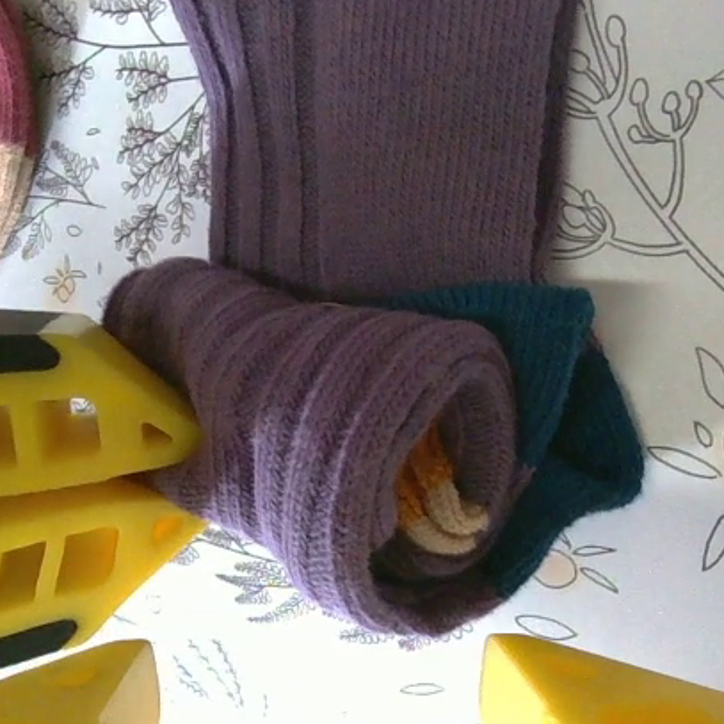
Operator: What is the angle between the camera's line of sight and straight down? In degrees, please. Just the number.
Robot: 32
